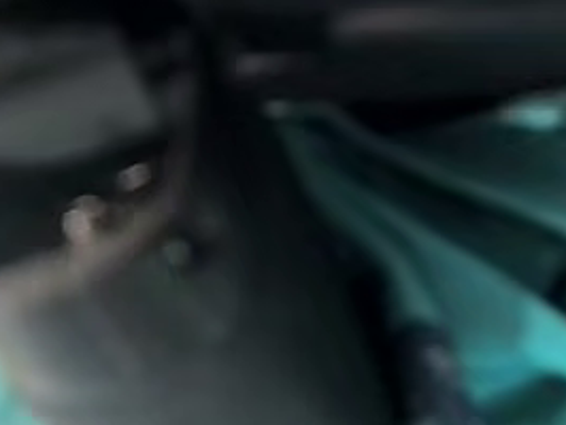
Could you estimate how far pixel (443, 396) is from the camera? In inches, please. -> 2.9
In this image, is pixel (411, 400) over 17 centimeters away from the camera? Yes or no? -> No
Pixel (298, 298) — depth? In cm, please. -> 6.9
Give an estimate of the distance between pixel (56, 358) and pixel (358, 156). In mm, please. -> 44
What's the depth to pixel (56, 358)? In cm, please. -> 6.6
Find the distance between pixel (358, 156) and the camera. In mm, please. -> 89
